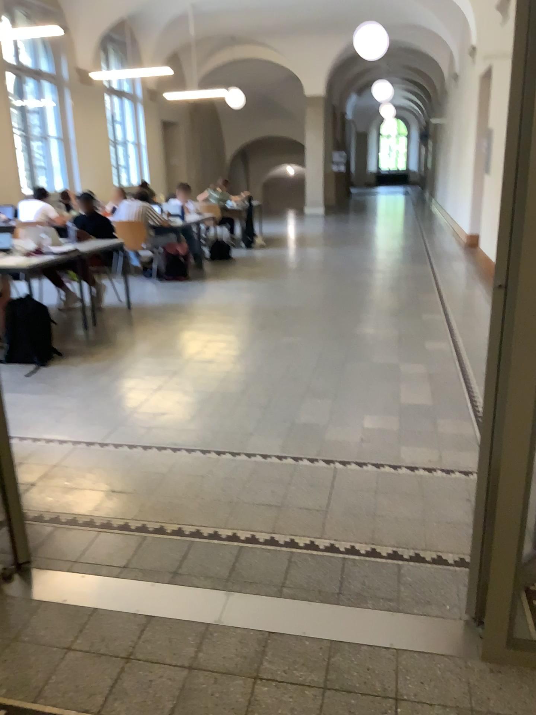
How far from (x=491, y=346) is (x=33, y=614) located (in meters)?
1.73

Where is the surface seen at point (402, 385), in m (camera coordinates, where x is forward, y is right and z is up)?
(3.98, 0.90, -0.24)

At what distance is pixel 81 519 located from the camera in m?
2.55

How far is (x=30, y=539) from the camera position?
2.43 meters

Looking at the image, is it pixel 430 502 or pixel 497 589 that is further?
pixel 430 502

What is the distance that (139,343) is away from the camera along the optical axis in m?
4.93

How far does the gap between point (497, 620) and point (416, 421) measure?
5.79ft

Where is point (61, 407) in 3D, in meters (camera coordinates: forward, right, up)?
(3.77, -1.30, -0.37)

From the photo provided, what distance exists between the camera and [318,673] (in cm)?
176

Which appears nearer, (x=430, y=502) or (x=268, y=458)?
(x=430, y=502)

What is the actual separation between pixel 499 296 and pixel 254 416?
2232 millimetres

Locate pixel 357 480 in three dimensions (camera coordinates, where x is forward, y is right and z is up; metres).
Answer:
(2.85, 0.43, -0.63)

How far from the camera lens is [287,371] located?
14.1ft

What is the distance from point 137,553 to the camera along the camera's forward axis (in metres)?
2.36

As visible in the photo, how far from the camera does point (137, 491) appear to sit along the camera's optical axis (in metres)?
2.79

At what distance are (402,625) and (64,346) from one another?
374 centimetres

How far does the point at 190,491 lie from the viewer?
109 inches

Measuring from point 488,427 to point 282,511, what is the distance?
116 cm

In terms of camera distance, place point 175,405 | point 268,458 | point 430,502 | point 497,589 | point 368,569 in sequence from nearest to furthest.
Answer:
1. point 497,589
2. point 368,569
3. point 430,502
4. point 268,458
5. point 175,405

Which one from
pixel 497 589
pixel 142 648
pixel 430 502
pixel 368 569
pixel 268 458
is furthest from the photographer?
pixel 268 458

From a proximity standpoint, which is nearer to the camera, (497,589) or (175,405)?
(497,589)

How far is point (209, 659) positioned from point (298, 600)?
1.23ft

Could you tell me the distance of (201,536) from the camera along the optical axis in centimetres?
243
